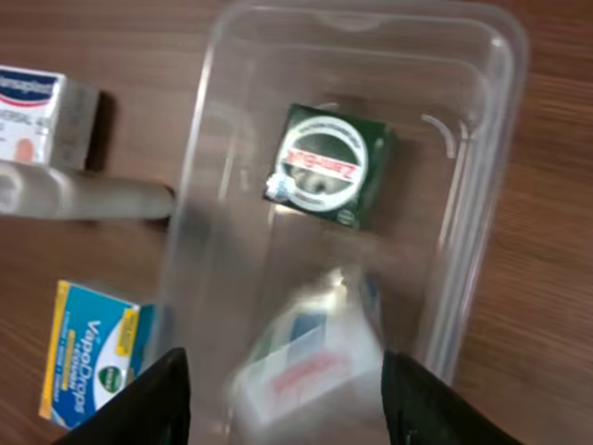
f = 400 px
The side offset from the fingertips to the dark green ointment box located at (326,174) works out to 1.7 cm right.
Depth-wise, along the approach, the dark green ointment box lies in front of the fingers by 15.3 cm.
